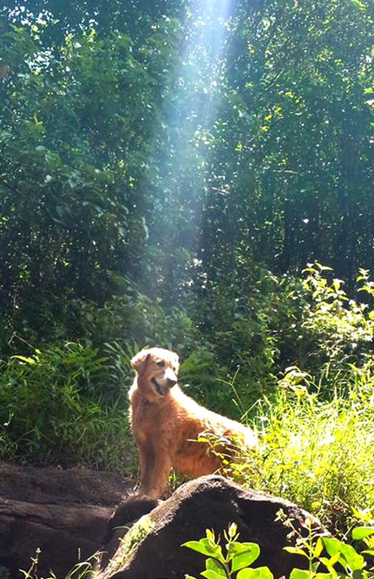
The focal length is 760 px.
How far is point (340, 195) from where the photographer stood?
15.5 m

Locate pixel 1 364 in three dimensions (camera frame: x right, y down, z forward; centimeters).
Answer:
(-180, 73, 735)

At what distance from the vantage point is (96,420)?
22.2 feet

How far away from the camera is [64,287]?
349 inches

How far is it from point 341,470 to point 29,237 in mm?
5884

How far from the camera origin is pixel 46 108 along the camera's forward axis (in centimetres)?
894

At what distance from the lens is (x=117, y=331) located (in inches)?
316

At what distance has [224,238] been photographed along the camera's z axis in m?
12.3

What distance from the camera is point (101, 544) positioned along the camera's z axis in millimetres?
5296

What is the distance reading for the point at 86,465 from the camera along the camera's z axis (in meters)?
6.53

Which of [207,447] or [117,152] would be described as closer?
[207,447]

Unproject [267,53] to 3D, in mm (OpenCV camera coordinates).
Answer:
(1598, -4690, 14942)

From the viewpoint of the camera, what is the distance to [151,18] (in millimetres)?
11896

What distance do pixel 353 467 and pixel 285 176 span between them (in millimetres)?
11282

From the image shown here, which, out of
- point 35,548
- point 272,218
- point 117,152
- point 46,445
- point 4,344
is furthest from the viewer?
point 272,218

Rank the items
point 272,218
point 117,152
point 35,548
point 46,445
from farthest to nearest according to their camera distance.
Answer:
point 272,218 → point 117,152 → point 46,445 → point 35,548

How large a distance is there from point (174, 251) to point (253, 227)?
447 centimetres

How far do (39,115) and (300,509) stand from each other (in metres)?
6.59

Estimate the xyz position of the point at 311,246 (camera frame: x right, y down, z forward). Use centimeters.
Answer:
(257, -88, 1556)

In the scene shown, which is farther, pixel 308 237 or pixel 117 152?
pixel 308 237

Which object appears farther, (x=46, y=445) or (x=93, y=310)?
(x=93, y=310)

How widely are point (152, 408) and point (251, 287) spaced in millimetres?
5313

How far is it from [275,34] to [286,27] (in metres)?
0.32
